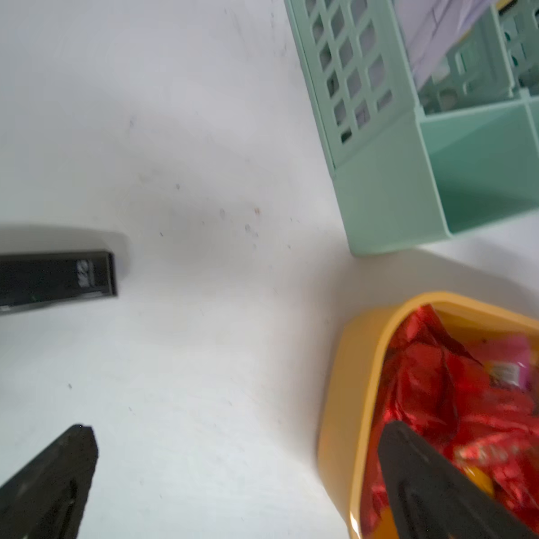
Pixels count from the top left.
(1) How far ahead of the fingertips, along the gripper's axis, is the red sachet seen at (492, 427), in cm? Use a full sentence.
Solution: The gripper's remaining advance to be level with the red sachet seen at (492, 427) is 3.7 cm.
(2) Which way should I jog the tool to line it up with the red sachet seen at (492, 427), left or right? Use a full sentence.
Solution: Measured against the claw, the red sachet seen at (492, 427) lies right.
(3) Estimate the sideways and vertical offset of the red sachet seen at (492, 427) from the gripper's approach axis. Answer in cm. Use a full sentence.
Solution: It's 12.6 cm right and 4.7 cm down in the gripper's frame.
